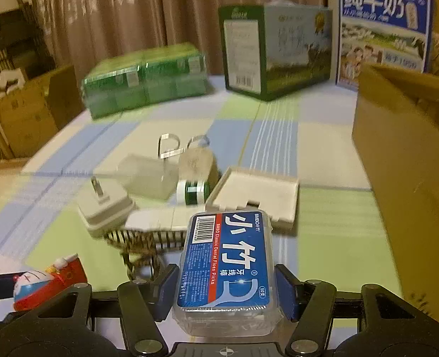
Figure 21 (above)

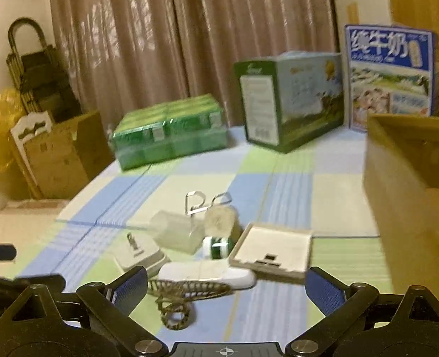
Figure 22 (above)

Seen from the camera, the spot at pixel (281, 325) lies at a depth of 22.5 centimetres.
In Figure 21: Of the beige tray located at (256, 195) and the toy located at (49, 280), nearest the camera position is the toy.
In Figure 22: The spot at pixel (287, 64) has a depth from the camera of 49.2 centimetres.
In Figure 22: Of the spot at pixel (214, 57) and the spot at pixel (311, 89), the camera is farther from the spot at pixel (214, 57).
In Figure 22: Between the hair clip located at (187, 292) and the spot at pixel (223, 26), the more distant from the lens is the spot at pixel (223, 26).
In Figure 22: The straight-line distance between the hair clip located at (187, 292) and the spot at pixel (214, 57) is 141.9 centimetres.
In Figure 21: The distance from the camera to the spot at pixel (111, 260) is 24.0 centimetres.
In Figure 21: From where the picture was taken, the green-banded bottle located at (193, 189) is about 27.8 centimetres away.
